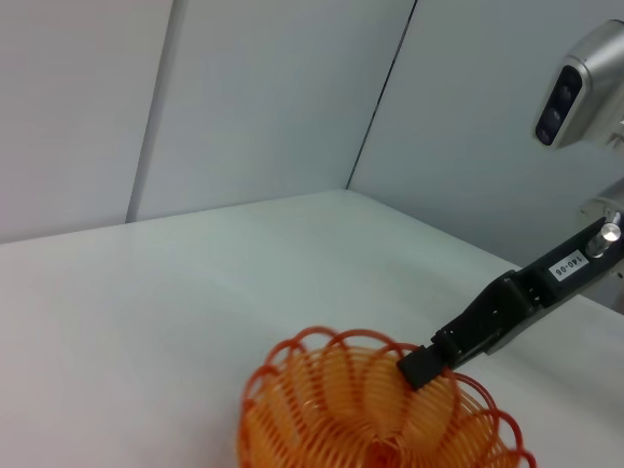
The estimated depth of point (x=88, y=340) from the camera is 36.2 centimeters.
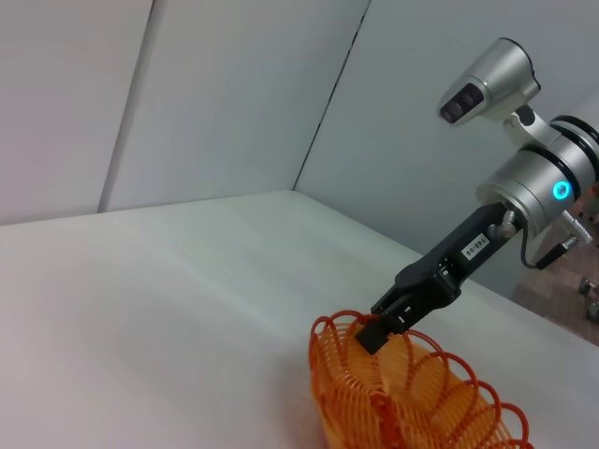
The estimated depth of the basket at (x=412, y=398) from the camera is 39.1 centimeters.
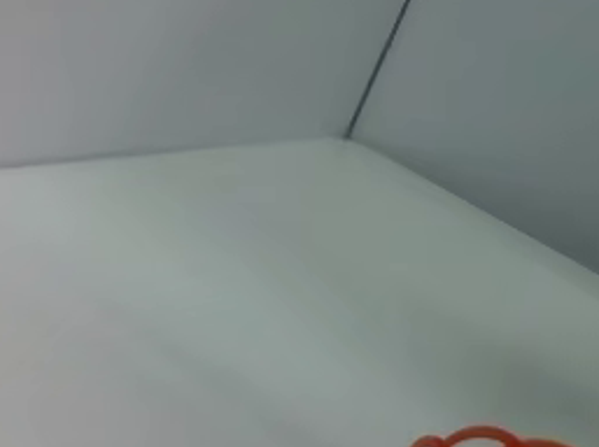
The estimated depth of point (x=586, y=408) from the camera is 63.0 centimeters.
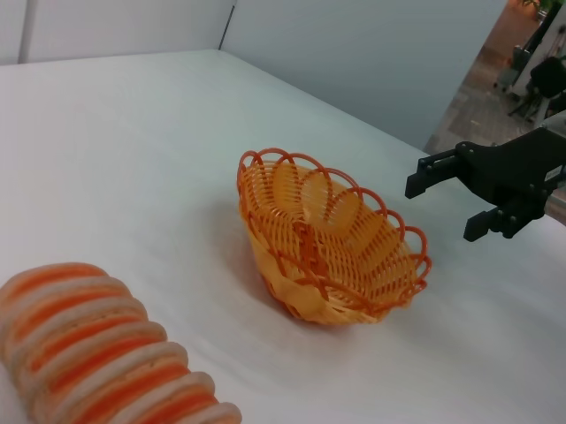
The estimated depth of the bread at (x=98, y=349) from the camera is 20.3 centimeters.
